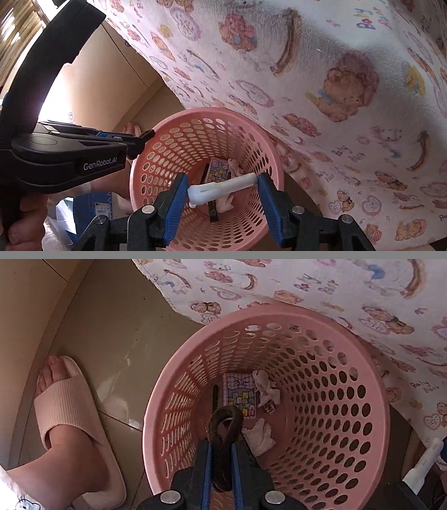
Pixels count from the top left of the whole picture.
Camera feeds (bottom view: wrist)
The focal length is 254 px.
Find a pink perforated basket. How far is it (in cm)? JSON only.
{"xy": [364, 404], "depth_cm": 24.4}
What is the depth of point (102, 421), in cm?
39.9
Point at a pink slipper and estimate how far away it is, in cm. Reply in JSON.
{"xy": [70, 412], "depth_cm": 33.1}
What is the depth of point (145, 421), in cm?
19.4
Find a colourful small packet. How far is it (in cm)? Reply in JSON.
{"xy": [241, 393], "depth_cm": 39.4}
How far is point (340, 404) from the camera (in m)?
0.283
